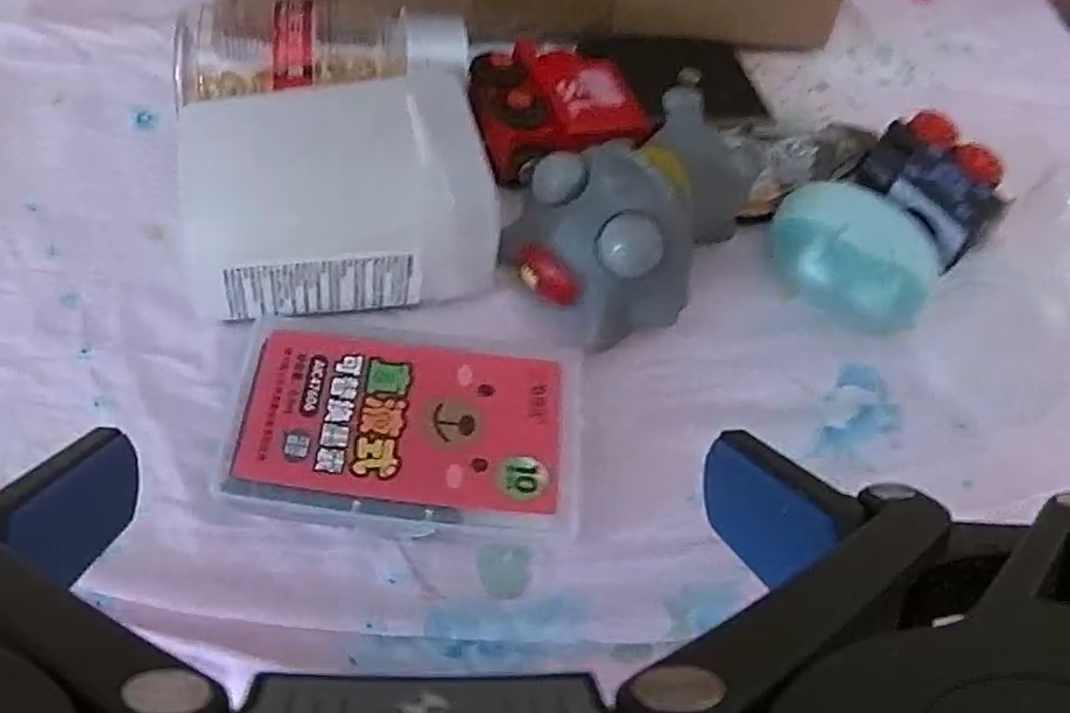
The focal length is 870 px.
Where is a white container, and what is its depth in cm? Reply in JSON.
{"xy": [318, 198], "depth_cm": 21.9}
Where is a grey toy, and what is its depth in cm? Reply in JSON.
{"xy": [610, 224], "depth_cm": 22.3}
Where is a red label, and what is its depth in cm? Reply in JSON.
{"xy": [293, 29], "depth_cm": 26.0}
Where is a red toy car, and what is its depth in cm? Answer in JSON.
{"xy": [539, 103], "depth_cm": 26.8}
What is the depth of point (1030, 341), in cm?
24.2
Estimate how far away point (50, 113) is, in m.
0.293
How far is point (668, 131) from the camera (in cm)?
25.0
